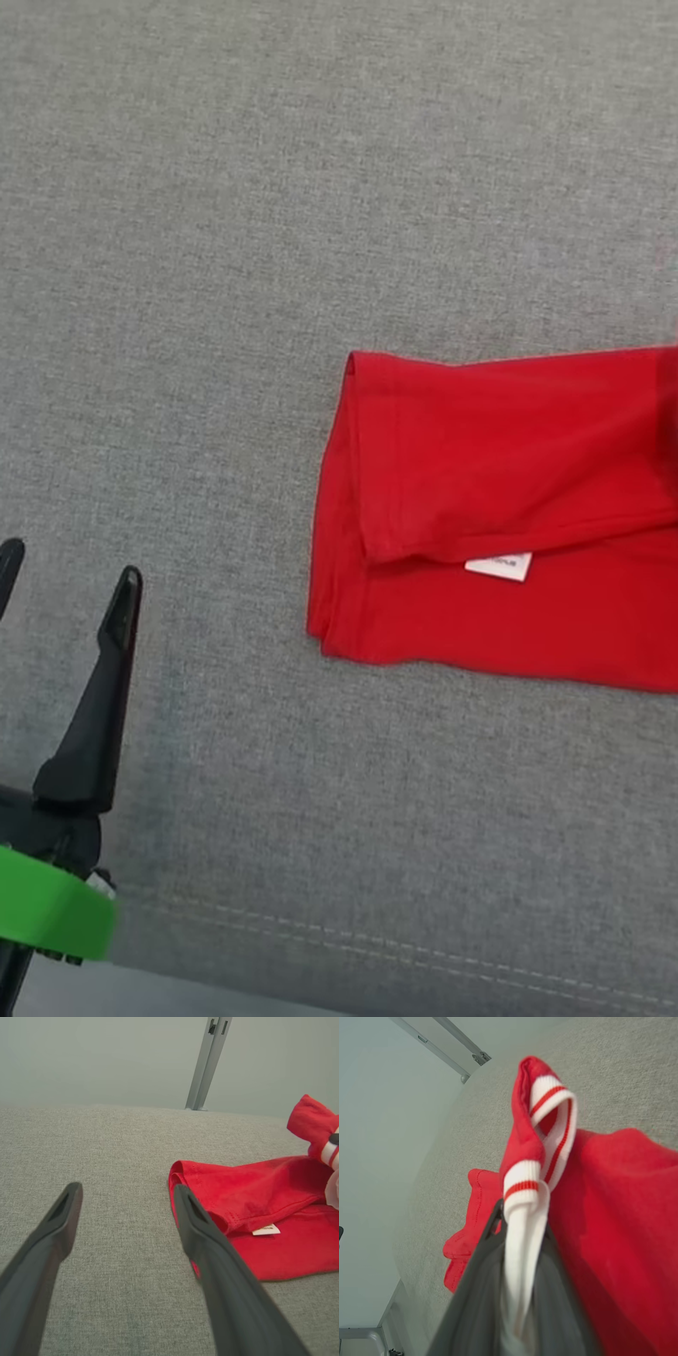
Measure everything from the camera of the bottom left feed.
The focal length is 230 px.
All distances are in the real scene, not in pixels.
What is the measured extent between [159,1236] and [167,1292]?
4.9 centimetres

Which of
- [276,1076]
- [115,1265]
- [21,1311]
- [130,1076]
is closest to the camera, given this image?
[21,1311]

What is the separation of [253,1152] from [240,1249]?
178 mm

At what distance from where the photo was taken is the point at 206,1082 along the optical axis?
0.751 meters

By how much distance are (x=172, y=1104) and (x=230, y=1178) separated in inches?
22.24

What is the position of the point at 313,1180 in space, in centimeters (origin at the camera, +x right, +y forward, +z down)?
(15.5, 28.4, -0.7)

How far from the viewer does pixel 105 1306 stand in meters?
0.165

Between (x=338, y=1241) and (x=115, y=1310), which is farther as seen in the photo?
(x=338, y=1241)

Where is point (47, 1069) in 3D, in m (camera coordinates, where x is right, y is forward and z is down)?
(-0.346, 0.591, -0.340)

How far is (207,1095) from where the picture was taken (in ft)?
2.573

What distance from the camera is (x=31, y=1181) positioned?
0.733 feet

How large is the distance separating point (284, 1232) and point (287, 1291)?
0.186 feet

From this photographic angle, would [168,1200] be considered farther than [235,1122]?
No

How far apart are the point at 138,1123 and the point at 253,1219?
0.734ft

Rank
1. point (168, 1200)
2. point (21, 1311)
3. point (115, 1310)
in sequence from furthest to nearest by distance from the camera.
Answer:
point (168, 1200)
point (115, 1310)
point (21, 1311)

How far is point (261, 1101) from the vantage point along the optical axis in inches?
33.37

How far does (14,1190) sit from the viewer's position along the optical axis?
0.693ft

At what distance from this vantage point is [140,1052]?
24.91 inches

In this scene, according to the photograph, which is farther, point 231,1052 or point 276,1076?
point 276,1076

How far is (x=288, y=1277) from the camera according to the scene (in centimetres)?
21.5

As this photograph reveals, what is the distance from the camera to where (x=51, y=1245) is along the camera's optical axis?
66 millimetres

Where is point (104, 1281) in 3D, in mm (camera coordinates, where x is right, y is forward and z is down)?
(-50, 176, 74)

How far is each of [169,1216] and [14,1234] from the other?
5.74 inches
